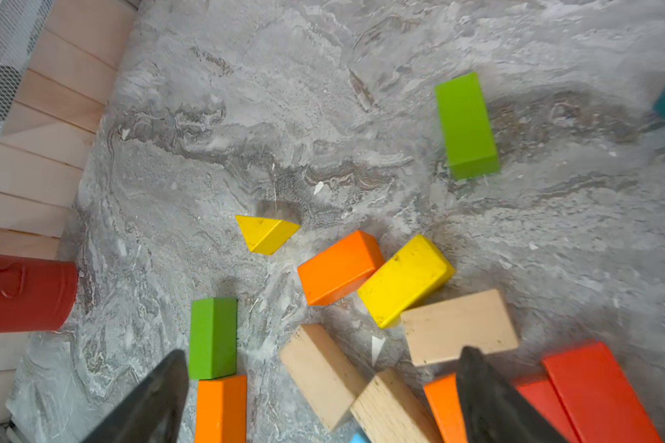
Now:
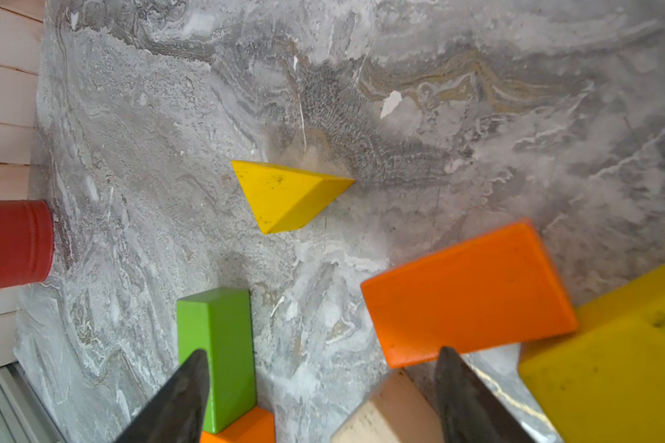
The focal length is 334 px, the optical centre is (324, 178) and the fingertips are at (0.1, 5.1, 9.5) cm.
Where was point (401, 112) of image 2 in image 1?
[323, 191]
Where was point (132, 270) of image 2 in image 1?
[149, 302]
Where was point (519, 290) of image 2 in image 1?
[356, 256]
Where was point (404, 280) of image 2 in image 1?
[315, 261]
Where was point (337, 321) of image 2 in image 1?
[288, 305]
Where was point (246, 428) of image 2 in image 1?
[230, 378]
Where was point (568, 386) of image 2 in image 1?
[372, 291]
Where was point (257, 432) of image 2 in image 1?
[236, 382]
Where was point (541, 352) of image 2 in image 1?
[365, 282]
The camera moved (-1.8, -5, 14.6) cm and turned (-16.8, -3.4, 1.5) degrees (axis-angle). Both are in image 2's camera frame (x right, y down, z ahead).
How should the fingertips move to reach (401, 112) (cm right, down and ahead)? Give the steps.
In image 1: (323, 191)
Lens distortion: small
Without the rotation = (323, 191) rotated by (16.8, 3.4, -1.5) degrees = (342, 91)
Shift in x = 342 - 401 = -59 px
Pixels from centre = 342 - 324 = 18 px
Depth = (focal length * move right - pixels from centre * move ahead) / shift = (334 * (-1.8) - 18 * 14.6) / (-59) = (-601.2 - 262.8) / (-59) = -864 / (-59) = 14.6 cm
Right of the camera: about 3.3 cm
Down from the camera: about -2.7 cm
From the fingertips = (right, down, depth) - fingertips = (3.3, -2.7, 14.6) - (0.1, 5.1, 9.5) = (3.2, -7.8, 5.1) cm
Between the fingers? no
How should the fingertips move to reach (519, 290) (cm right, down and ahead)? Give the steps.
In image 1: (356, 256)
Lens distortion: small
Without the rotation = (356, 256) rotated by (16.8, 3.4, -1.5) degrees = (376, 156)
Shift in x = 376 - 519 = -143 px
Pixels from centre = 376 - 324 = 52 px
Depth = (focal length * move right - pixels from centre * move ahead) / shift = (334 * (-1.8) - 52 * 14.6) / (-143) = (-601.2 - 759.2) / (-143) = -1360.4 / (-143) = 9.5 cm
Right of the camera: about 5.6 cm
Down from the camera: about 3.0 cm
From the fingertips = (right, down, depth) - fingertips = (5.6, 3.0, 9.5) - (0.1, 5.1, 9.5) = (5.5, -2.1, 0.0) cm
Between the fingers? no
